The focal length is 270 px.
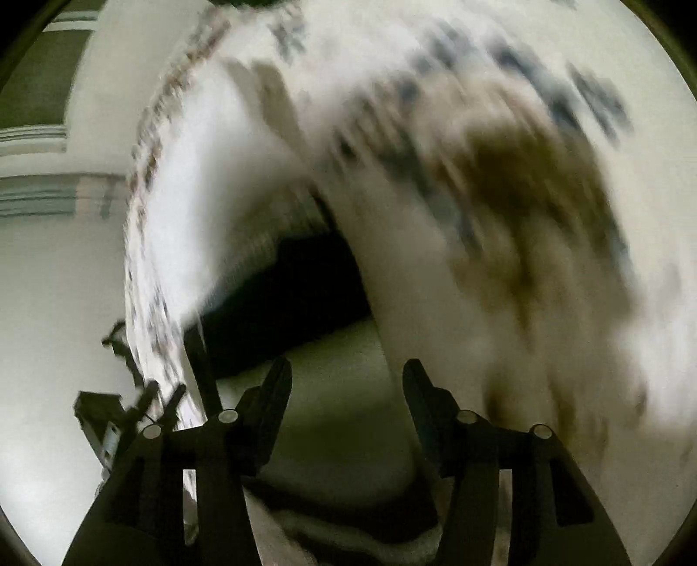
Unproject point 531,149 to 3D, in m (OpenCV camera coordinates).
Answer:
(0.084, -0.065, 0.086)

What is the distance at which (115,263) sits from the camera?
4.657 feet

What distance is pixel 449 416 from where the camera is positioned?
7.7 cm

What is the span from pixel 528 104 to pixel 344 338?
0.163 metres

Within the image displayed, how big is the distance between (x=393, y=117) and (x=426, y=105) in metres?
0.020

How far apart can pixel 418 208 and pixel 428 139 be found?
0.122 ft

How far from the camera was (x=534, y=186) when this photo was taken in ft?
0.290

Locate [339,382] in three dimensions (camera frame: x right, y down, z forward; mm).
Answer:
(-3, 53, 158)

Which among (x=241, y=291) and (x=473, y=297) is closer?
(x=473, y=297)

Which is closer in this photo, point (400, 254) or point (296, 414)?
point (400, 254)

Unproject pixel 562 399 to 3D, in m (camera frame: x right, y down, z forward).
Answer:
(0.099, 0.047, 0.086)

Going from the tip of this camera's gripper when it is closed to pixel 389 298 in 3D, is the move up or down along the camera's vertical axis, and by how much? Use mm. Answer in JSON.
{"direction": "up", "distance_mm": 35}

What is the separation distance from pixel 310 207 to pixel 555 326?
0.150 m

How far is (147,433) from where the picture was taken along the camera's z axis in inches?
2.44

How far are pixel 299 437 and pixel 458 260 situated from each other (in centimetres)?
16.4

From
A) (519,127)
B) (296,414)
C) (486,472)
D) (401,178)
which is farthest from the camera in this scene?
(296,414)

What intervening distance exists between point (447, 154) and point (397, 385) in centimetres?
12.1

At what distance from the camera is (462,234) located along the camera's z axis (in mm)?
111

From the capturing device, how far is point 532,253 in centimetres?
9.3

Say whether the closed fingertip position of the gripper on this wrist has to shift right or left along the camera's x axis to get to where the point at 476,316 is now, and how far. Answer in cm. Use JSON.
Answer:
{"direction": "right", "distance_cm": 5.8}

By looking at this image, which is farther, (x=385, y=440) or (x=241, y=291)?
(x=241, y=291)

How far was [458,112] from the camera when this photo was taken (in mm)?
102

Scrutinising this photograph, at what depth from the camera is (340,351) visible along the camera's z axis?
157mm

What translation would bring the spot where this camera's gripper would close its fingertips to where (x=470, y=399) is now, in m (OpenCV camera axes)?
(0.060, 0.014, -0.016)

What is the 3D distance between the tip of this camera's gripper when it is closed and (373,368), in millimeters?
22

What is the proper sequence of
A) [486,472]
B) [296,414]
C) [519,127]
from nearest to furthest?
[486,472] < [519,127] < [296,414]

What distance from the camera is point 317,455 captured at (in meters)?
0.170
